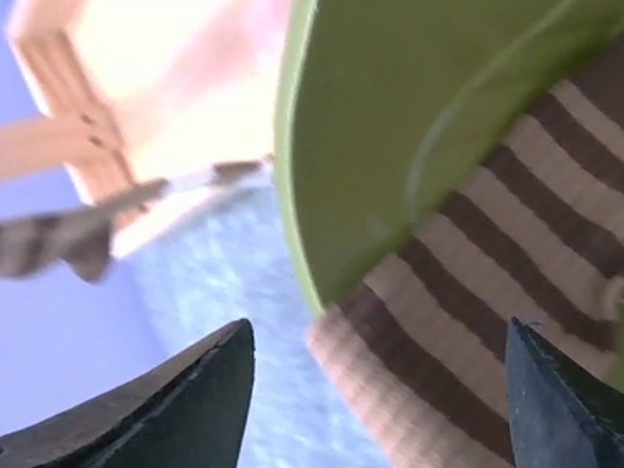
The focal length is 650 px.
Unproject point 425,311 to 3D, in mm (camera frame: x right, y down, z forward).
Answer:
(32, 22, 180)

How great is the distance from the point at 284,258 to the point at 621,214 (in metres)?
0.346

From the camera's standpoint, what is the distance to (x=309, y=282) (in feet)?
0.602

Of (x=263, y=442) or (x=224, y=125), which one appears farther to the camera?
(x=263, y=442)

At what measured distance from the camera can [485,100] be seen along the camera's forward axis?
0.203 meters

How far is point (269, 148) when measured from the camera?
15.11 inches

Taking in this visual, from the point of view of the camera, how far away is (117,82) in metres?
0.629

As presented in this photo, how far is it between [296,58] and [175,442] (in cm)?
9.0

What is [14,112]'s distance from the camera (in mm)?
795

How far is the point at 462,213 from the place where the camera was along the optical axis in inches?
7.86

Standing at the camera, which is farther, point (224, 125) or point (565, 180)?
point (224, 125)

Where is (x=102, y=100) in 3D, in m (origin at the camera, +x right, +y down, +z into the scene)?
(-0.201, -0.129, 0.668)

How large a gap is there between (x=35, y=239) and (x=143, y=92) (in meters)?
0.326

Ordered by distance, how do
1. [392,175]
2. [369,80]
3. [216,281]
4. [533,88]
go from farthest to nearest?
[216,281], [533,88], [392,175], [369,80]

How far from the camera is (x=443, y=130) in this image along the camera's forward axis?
7.78 inches

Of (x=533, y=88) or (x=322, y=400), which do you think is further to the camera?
(x=322, y=400)

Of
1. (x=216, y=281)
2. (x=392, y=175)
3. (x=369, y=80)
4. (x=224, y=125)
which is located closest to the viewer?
(x=369, y=80)

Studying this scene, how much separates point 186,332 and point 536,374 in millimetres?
660

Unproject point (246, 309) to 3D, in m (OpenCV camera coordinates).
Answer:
(-0.058, 0.069, 0.603)

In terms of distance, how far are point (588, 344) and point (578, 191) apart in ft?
0.164

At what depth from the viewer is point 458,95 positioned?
0.640 ft

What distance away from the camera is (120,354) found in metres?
0.823
